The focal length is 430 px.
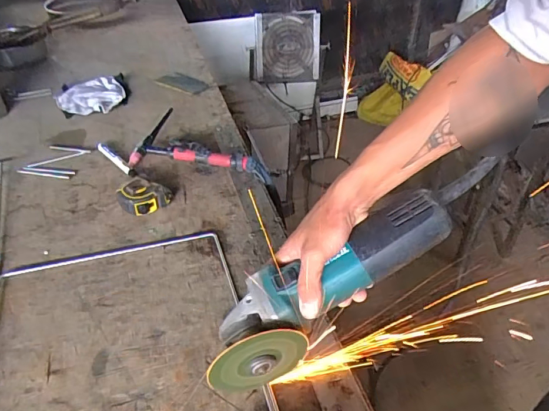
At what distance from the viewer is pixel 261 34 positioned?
196.2cm

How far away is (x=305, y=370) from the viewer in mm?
486

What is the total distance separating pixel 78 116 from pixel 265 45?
1245mm

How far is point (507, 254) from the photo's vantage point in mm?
1665

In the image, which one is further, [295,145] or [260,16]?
[295,145]

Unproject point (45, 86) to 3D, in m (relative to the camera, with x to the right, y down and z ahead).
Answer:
(-0.539, -0.280, 1.013)

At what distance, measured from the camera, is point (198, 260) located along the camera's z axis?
61.9 centimetres

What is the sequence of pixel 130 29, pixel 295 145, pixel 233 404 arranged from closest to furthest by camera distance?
1. pixel 233 404
2. pixel 130 29
3. pixel 295 145

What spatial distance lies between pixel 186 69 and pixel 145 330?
2.629ft

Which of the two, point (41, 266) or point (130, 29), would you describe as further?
point (130, 29)

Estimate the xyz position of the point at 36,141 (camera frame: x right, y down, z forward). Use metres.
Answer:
(-0.477, -0.129, 0.862)

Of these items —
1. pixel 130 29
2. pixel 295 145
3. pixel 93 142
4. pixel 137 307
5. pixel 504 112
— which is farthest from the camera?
pixel 295 145

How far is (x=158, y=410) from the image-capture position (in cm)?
45.4

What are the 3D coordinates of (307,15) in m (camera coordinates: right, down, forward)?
(0.158, -0.902, 2.043)

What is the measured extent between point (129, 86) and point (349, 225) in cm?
79.7

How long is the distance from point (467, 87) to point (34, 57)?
1.078 metres

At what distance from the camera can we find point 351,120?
2500 mm

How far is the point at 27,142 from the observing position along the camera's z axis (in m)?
0.862

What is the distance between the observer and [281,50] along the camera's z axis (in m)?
2.012

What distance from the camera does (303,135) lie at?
84.48 inches

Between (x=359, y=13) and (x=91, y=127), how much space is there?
211.2 cm

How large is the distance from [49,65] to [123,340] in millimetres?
880

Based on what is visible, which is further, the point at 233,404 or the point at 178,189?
the point at 178,189
